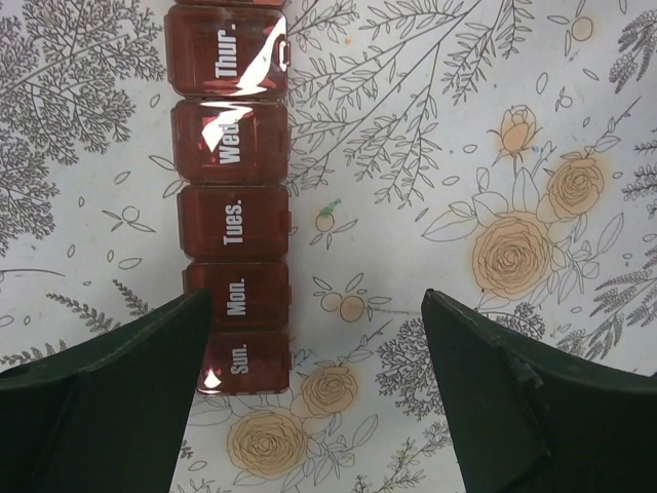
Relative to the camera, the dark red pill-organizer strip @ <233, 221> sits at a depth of 14.6 cm.
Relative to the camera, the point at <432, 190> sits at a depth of 17.3 cm.
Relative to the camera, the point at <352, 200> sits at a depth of 17.1 cm.
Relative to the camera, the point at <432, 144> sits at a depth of 16.8 cm.
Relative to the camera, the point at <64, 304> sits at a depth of 16.9 cm.
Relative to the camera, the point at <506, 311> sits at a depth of 19.1 cm.
